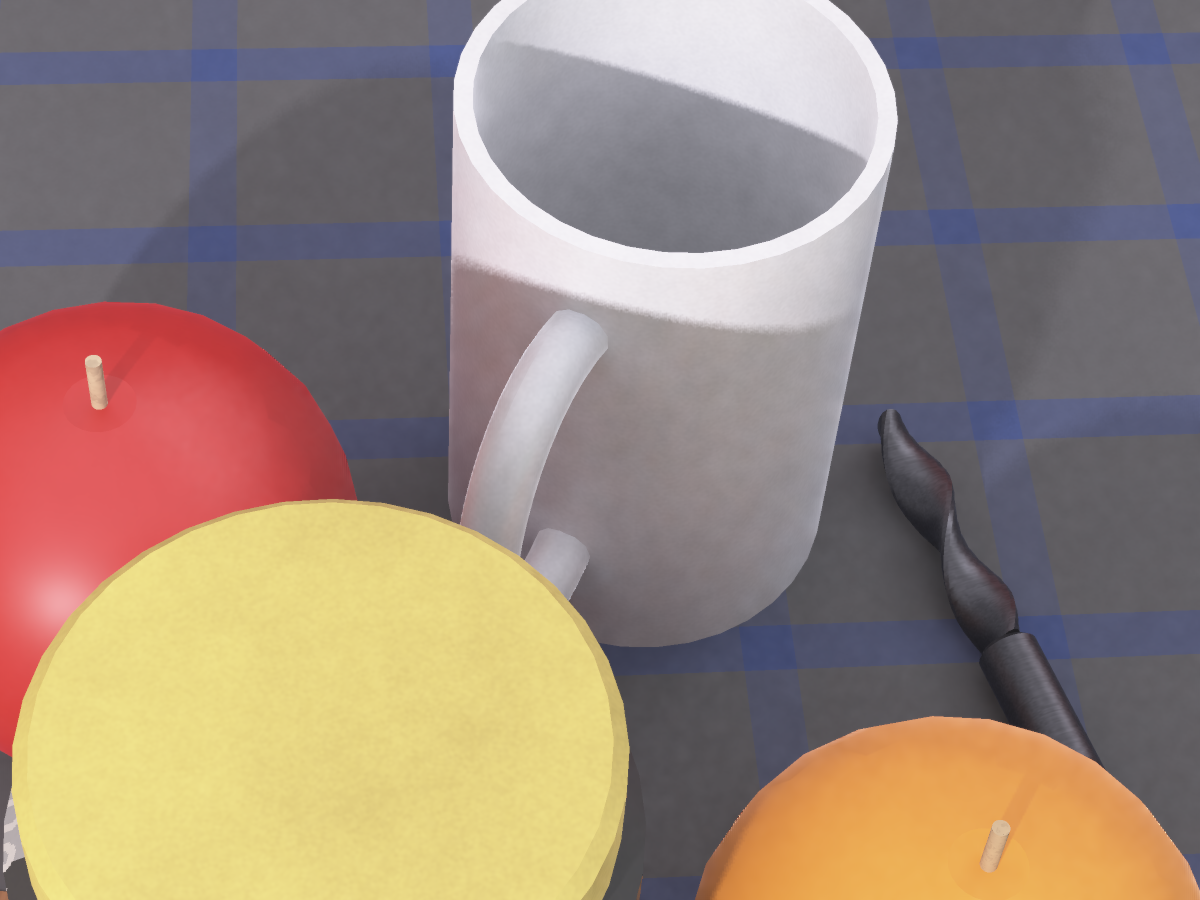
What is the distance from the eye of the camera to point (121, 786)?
31.4 centimetres

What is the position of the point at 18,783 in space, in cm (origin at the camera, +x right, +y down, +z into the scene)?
(-6.8, 3.9, 31.5)

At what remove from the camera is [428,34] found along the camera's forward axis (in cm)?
56.7

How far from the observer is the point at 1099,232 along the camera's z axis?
543mm

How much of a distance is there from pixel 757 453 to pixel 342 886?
15.1 centimetres

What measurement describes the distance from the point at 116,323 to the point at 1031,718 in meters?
0.167

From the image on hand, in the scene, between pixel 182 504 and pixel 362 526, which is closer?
pixel 362 526

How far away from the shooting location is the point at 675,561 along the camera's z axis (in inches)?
17.98

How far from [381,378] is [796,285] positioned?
12.6 cm

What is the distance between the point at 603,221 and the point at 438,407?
51 mm

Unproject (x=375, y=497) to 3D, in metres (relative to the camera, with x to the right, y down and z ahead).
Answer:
(-0.041, 0.009, 0.494)

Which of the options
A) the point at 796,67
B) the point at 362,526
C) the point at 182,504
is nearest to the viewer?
the point at 362,526

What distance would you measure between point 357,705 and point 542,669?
23 millimetres

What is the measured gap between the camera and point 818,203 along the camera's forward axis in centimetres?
45.8

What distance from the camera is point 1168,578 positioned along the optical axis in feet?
1.615

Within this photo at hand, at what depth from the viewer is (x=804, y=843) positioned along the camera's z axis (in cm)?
38.0

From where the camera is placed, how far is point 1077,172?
55.3 centimetres

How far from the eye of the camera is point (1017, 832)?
37.5 centimetres

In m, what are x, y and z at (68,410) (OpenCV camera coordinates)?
(-0.081, -0.006, 0.412)

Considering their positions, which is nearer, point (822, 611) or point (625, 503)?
point (625, 503)

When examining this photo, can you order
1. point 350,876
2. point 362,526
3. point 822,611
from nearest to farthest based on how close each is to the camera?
point 350,876 → point 362,526 → point 822,611
